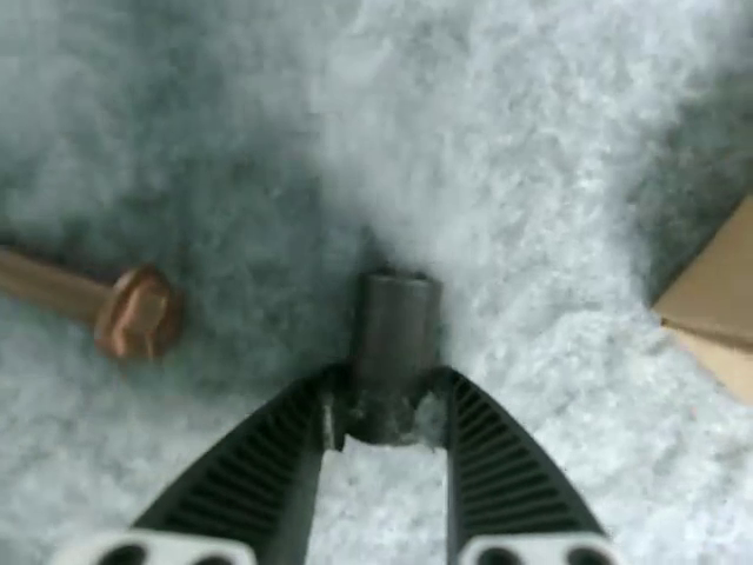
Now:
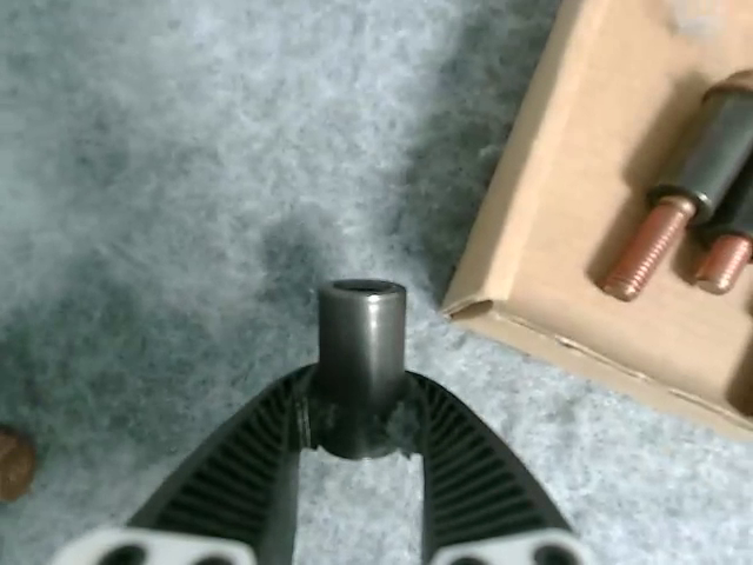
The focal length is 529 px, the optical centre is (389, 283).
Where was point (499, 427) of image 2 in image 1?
[661, 450]
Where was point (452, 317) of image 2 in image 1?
[662, 319]
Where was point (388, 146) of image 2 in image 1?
[661, 92]
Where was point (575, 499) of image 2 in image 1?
[708, 545]
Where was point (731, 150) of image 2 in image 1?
out of view
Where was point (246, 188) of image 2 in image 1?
[483, 93]
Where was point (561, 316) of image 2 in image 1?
out of view
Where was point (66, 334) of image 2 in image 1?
[238, 205]
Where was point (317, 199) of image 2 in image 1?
[559, 132]
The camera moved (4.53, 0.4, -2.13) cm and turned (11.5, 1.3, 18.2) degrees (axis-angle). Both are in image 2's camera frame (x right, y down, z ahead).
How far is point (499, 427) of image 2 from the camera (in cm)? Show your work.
Same point in image 1: (661, 450)
Lens distortion: small
Corrected for the turn = (661, 450) rotated by (-11.5, -1.3, -18.2) degrees = (722, 470)
Shift in x = 722 - 499 = 223 px
Pixels from centre = 722 - 389 = 333 px
Depth = (focal length × move right - pixels from centre × move ahead) / shift = (529 × 4.53 - 333 × (-2.13)) / 223 = (2396.37 - (-709.29)) / 223 = 3105.66 / 223 = 13.9 cm
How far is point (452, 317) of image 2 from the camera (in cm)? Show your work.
Same point in image 1: (662, 319)
Lens distortion: small
Corrected for the turn = (662, 319) rotated by (-11.5, -1.3, -18.2) degrees = (666, 338)
Shift in x = 666 - 452 = 214 px
Pixels from centre = 666 - 389 = 277 px
Depth = (focal length × move right - pixels from centre × move ahead) / shift = (529 × 4.53 - 277 × (-2.13)) / 214 = (2396.37 - (-590.01)) / 214 = 2986.38 / 214 = 14.0 cm
